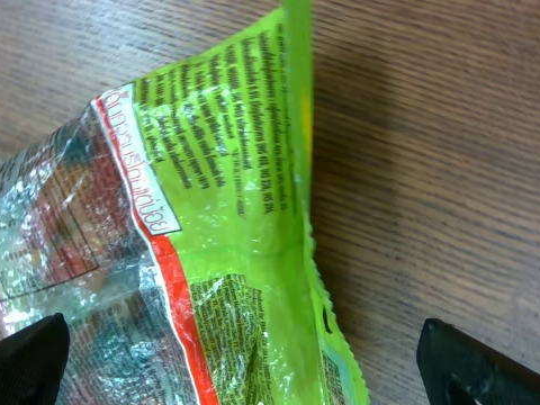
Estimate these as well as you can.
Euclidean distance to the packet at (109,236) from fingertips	52 millimetres
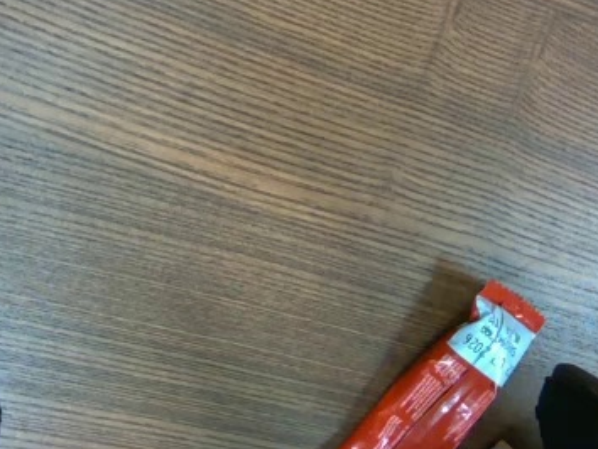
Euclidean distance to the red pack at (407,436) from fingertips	125 millimetres
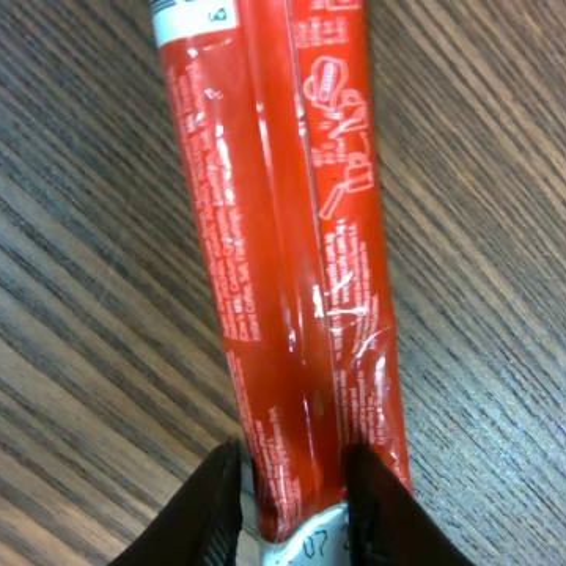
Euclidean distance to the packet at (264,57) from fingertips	70 millimetres
